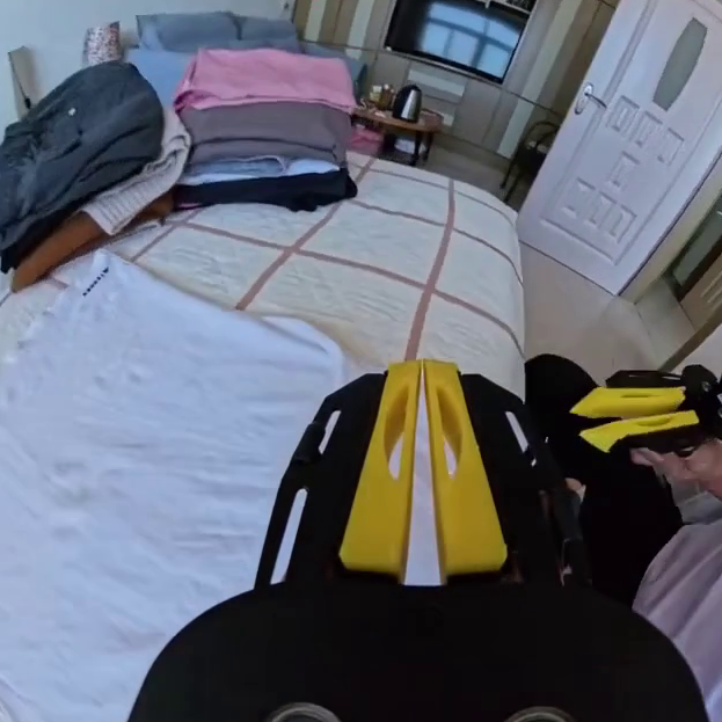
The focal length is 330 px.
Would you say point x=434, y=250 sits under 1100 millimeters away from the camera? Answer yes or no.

Yes.

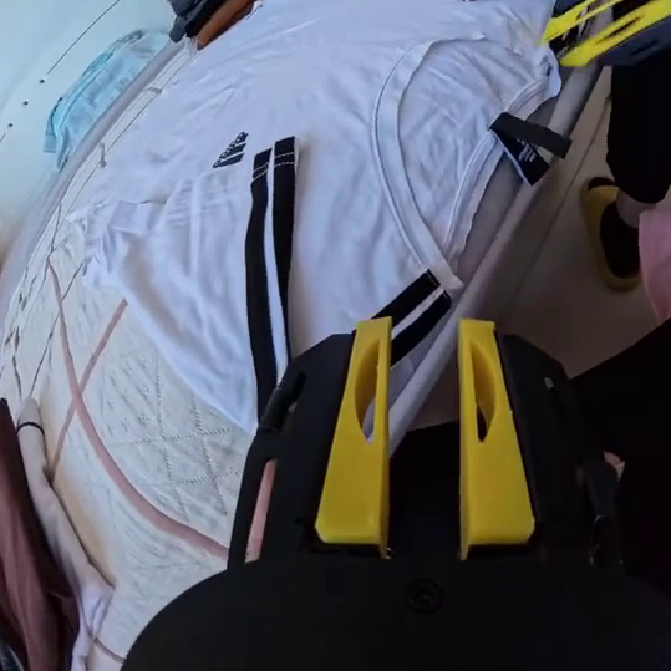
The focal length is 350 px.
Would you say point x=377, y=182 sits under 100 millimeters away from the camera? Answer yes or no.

No.

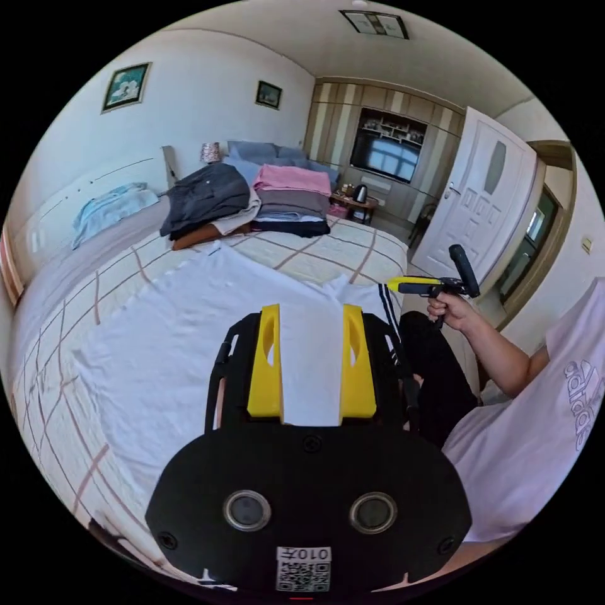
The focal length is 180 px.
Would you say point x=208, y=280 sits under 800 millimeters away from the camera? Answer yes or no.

Yes.

